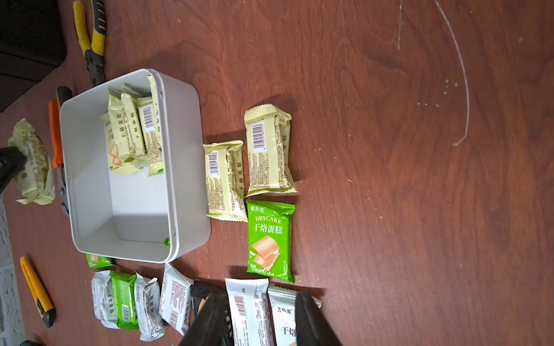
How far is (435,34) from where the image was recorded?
176mm

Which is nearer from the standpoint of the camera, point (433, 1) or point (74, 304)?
point (433, 1)

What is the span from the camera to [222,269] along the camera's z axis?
0.26 m

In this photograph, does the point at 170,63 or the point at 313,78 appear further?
the point at 170,63

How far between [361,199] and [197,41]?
237 mm

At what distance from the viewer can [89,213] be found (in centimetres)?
30.1

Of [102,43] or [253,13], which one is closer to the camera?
[253,13]

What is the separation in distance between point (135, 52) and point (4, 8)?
0.705ft

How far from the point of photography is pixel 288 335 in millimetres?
212

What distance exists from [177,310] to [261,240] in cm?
15.5

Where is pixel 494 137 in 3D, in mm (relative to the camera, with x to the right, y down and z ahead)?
(149, -22, 166)

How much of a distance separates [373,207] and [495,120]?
0.316 ft

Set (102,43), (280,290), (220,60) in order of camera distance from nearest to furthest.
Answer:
(280,290) → (220,60) → (102,43)

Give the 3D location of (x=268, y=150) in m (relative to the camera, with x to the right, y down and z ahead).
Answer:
(-0.009, -0.019, 0.209)

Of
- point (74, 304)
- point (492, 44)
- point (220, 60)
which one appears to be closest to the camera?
point (492, 44)

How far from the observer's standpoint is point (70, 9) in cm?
35.4

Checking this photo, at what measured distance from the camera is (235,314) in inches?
9.32

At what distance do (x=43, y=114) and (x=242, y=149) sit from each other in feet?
1.46

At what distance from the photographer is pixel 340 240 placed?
0.21 metres

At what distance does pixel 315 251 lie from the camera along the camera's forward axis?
215mm

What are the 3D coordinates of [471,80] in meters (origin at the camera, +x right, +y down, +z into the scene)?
(0.136, -0.060, 0.170)

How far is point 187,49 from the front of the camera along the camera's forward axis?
263mm

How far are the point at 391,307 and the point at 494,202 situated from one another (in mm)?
106
